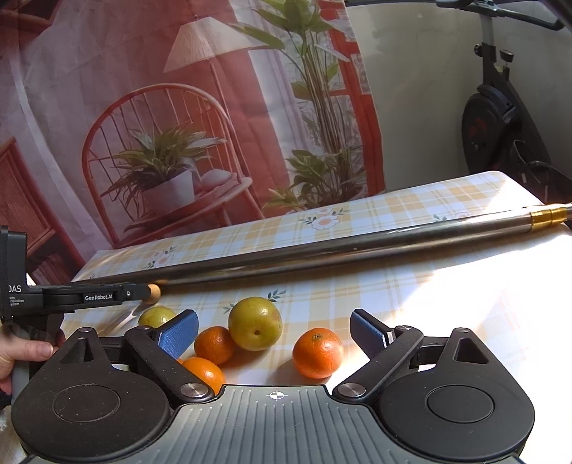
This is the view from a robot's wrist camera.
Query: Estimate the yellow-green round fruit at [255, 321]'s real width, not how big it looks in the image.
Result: ~0.04 m
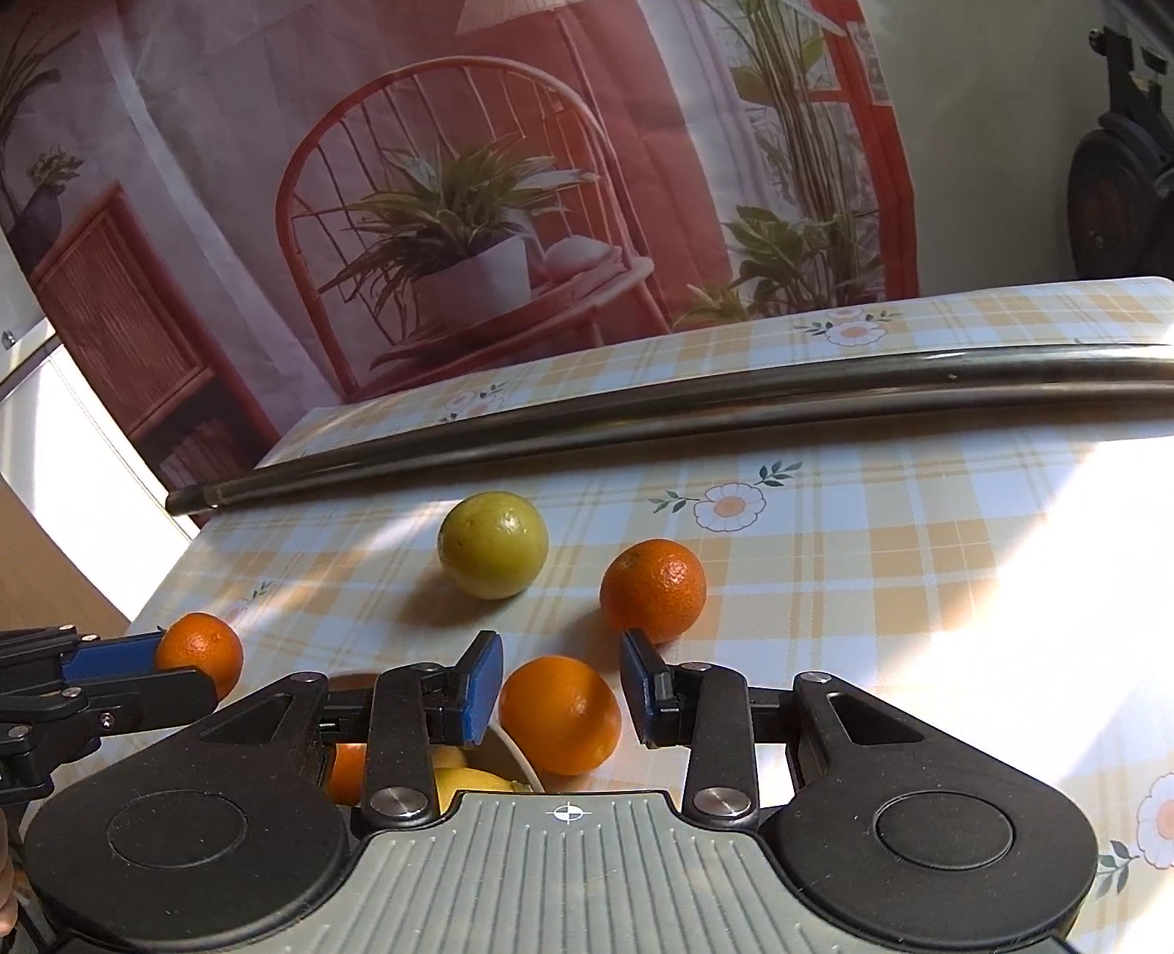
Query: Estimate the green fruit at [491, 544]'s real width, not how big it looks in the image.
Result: ~0.05 m
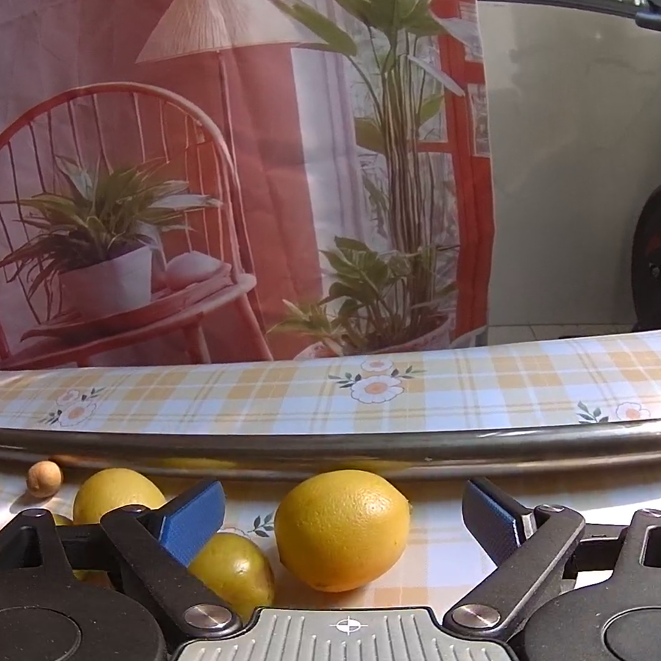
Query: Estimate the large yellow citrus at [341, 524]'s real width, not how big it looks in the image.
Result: ~0.06 m
